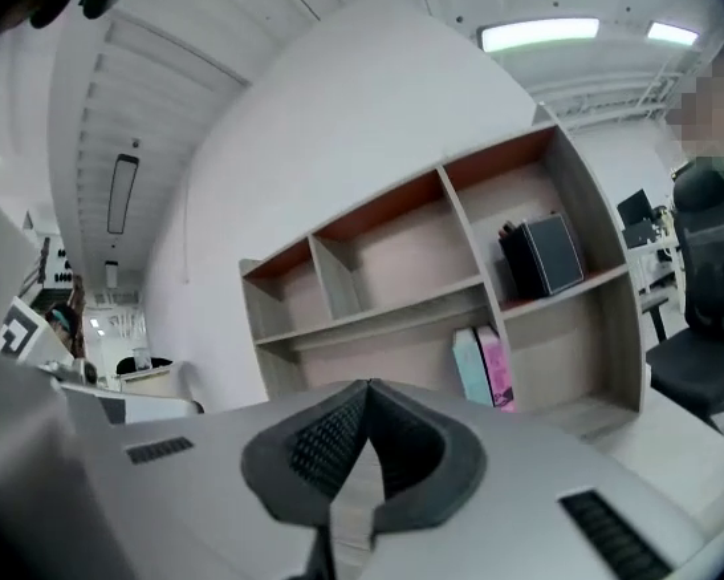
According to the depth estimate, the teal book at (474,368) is 256 millimeters from the camera.
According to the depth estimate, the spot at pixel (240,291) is 817 millimeters from the camera.
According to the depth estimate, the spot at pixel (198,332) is 1100 millimeters from the camera.
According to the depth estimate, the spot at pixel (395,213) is 456 millimeters from the camera.
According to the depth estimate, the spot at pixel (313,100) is 626 millimeters from the camera.
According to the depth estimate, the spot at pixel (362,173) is 529 millimeters from the camera.
